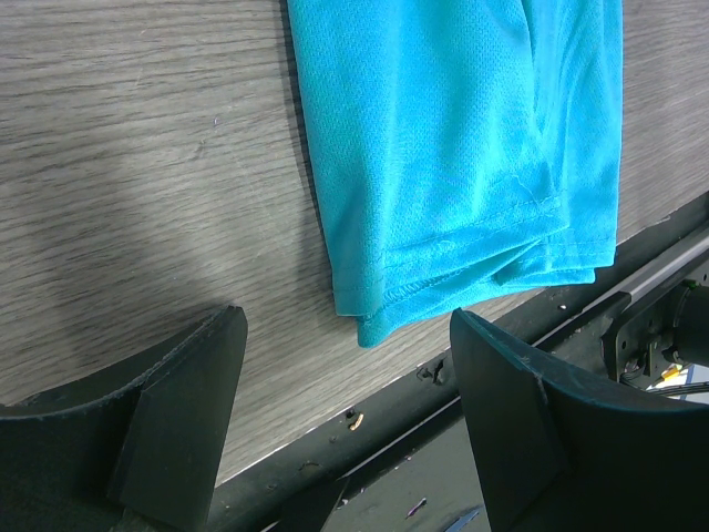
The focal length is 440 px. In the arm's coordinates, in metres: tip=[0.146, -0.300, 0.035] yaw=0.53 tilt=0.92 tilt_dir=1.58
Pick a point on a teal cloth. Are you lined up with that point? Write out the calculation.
Teal cloth: pixel (463, 119)
Where the gripper would land if lowered vertically: (310, 309)
Error right in the image ≈ 0.061 m
Error up in the image ≈ 0.077 m
Image right, in the arm's axes = (cos(yaw), sin(yaw)) = (cos(0.53), sin(0.53)) = (0.863, 0.506)
Image up, in the arm's axes = (-sin(yaw), cos(yaw)) = (-0.506, 0.863)
Move = error right × image right + error up × image up = 0.061 × (0.863, 0.506) + 0.077 × (-0.506, 0.863) = (0.014, 0.097) m
Goal = tip + move = (0.146, -0.300) + (0.014, 0.097) = (0.160, -0.203) m
Distance to move = √(0.014² + 0.097²) = 0.098 m
Lined up (within 0.02 m)? 0.098 ≥ 0.02, so no
